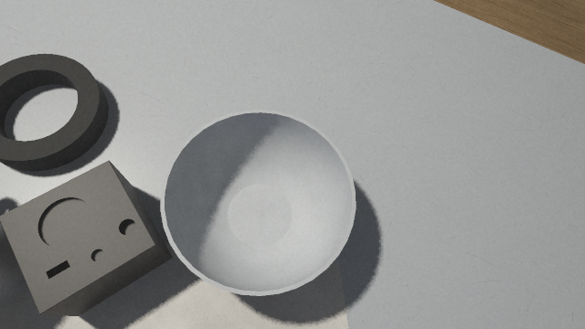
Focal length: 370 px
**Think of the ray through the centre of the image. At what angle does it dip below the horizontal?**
67 deg

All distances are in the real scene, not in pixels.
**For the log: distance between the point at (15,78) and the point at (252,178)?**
10 inches

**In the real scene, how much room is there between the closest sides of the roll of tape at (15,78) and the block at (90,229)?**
2 inches

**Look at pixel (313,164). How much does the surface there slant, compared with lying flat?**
61 deg

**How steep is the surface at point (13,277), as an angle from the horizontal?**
86 deg

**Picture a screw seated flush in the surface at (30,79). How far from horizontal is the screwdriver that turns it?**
0 deg

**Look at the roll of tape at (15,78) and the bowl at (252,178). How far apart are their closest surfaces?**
4 inches

